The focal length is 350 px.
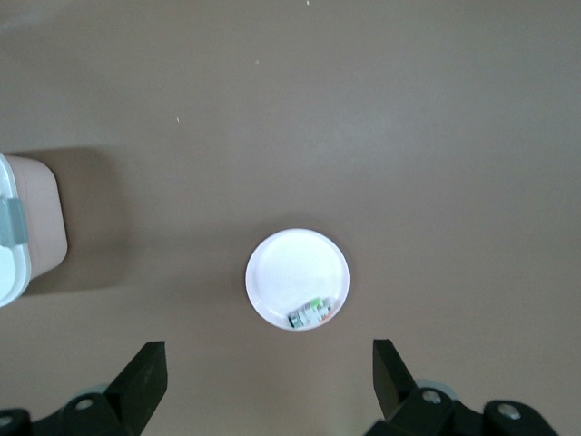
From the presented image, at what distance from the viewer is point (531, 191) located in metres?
0.623

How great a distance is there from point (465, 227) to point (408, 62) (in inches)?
12.10

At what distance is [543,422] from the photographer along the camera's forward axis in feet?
0.297

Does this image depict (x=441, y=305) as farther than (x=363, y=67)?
Yes

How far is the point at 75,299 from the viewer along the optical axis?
2.130 ft

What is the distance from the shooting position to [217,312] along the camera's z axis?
65.2 centimetres

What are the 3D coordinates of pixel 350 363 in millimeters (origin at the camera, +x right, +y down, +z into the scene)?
(110, 274, 664)

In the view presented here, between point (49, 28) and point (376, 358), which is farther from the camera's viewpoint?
point (49, 28)

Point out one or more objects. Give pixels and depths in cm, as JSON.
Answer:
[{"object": "pink plate", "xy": [290, 269], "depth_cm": 63.8}]

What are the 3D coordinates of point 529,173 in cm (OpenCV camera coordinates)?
(42.1, -8.3, 61.9)

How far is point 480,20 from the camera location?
0.587 metres

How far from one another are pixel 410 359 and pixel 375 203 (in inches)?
12.06

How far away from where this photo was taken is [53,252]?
57.8cm

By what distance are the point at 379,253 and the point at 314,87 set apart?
0.314 meters

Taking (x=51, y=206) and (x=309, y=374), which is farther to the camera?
(x=309, y=374)

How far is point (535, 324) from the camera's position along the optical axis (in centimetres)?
65.3

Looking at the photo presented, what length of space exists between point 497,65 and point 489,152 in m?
0.146

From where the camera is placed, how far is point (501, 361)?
0.662m
